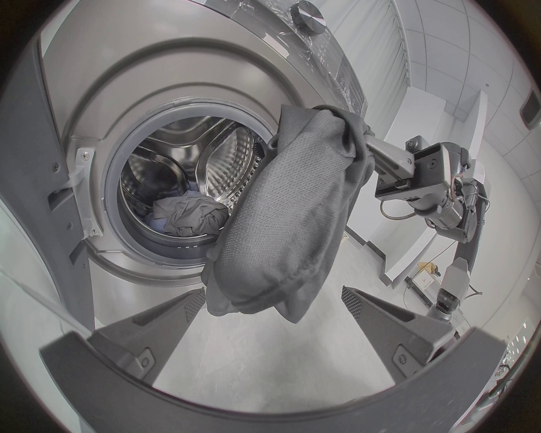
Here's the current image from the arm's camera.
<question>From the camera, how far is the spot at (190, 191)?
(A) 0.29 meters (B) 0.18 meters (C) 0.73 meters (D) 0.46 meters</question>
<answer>D</answer>
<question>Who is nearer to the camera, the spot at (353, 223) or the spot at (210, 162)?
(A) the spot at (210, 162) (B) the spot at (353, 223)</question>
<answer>A</answer>
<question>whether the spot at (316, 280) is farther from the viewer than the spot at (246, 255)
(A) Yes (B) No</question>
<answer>A</answer>
